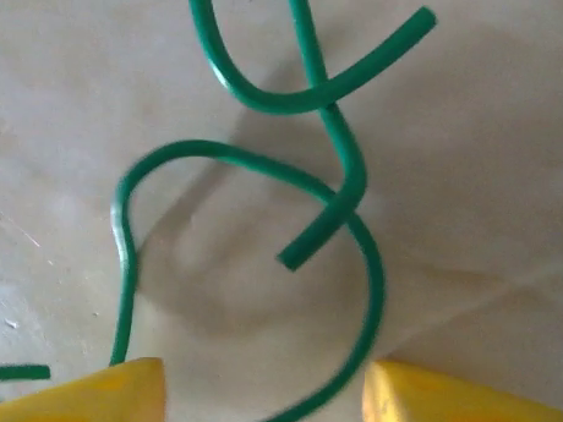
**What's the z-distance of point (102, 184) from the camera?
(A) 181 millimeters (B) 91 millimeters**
B

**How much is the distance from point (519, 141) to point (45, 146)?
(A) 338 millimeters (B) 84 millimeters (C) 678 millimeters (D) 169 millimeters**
B

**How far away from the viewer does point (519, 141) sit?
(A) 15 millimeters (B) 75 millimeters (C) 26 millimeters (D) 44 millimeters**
B

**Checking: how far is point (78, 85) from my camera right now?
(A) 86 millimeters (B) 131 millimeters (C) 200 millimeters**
A

